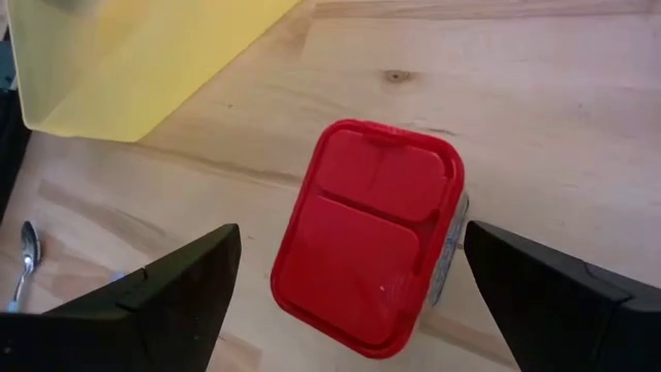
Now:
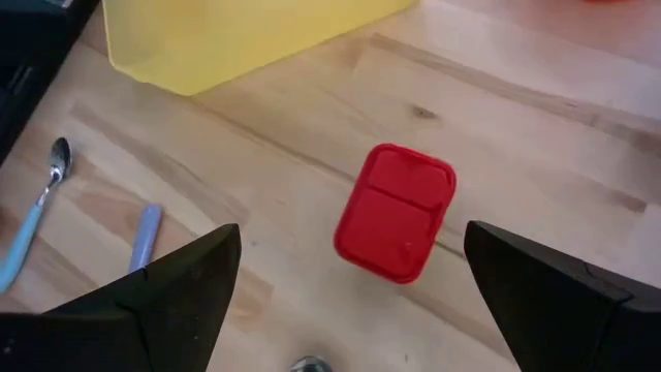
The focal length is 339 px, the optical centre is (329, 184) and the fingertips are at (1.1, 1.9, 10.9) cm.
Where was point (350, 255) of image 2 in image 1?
[303, 312]
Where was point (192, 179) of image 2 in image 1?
[156, 234]
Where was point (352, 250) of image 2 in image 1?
[301, 305]
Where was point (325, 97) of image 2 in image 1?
[277, 95]
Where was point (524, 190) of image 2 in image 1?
[569, 142]
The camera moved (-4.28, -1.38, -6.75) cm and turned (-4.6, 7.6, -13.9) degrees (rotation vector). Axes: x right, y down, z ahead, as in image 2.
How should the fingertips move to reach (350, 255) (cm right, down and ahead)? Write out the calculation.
In image 1: (303, 312)
Lens distortion: small
Without the rotation = (303, 312) rotated by (4.6, -7.6, 13.9) degrees = (232, 269)
Disparity in x = 232 - 350 = -118 px
Pixels from centre = 232 - 329 = -97 px
Depth = (focal length * move right - pixels from centre * move ahead) / disparity = (339 * (-4.28) - (-97) * (-6.75)) / (-118) = (-1450.92 - 654.75) / (-118) = -2105.67 / (-118) = 17.8 cm
Right of the camera = (x - centre x) * depth / focal length = (350 - 329) * 17.8 / 339 = 1.1 cm
Down from the camera = (y - centre y) * depth / focal length = (255 - 184) * 17.8 / 339 = 3.7 cm
Offset = (right, down, depth) - fingertips = (1.1, 3.7, 17.8) - (1.1, 1.9, 10.9) = (0.0, 1.8, 6.9) cm
If I closed now, would that point be between the fingertips? no
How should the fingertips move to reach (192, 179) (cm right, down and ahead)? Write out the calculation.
In image 1: (156, 234)
Lens distortion: small
Without the rotation = (156, 234) rotated by (4.6, -7.6, 13.9) degrees = (92, 158)
Disparity in x = 92 - 192 = -100 px
Pixels from centre = 92 - 329 = -237 px
Depth = (focal length * move right - pixels from centre * move ahead) / disparity = (339 * (-4.28) - (-237) * (-6.75)) / (-100) = (-1450.92 - 1599.75) / (-100) = -3050.67 / (-100) = 30.5 cm
Right of the camera = (x - centre x) * depth / focal length = (192 - 329) * 30.5 / 339 = -12.3 cm
Down from the camera = (y - centre y) * depth / focal length = (179 - 184) * 30.5 / 339 = -0.4 cm
Offset = (right, down, depth) - fingertips = (-12.3, -0.4, 30.5) - (1.1, 1.9, 10.9) = (-13.4, -2.3, 19.6) cm
If I closed now, would that point be between the fingertips? no
